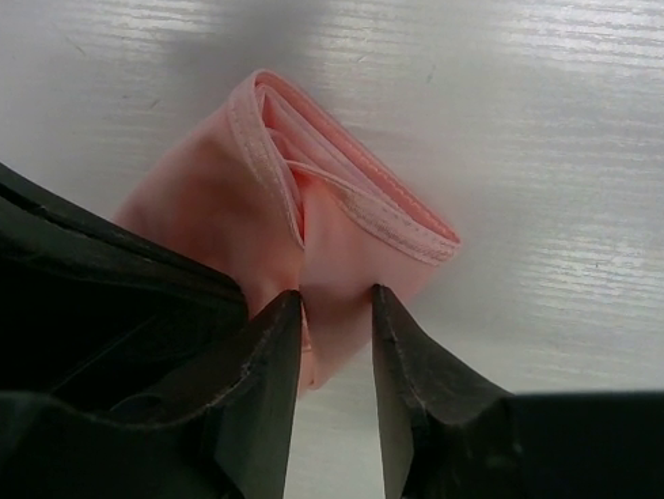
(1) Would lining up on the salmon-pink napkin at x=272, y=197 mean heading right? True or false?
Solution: False.
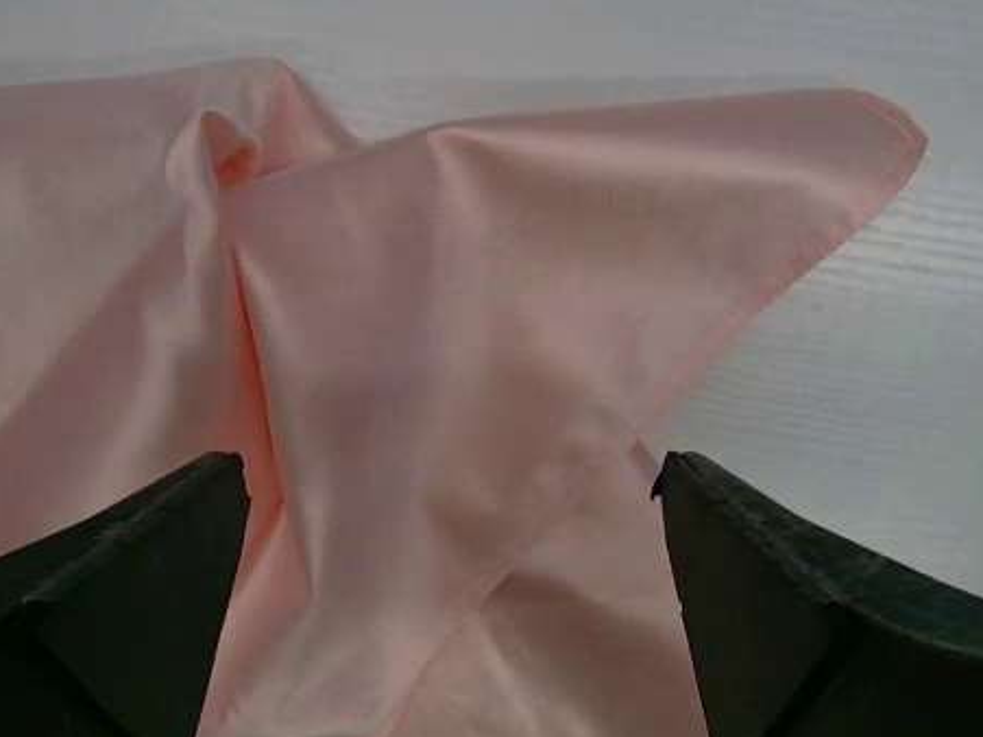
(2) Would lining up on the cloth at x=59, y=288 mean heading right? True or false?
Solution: False.
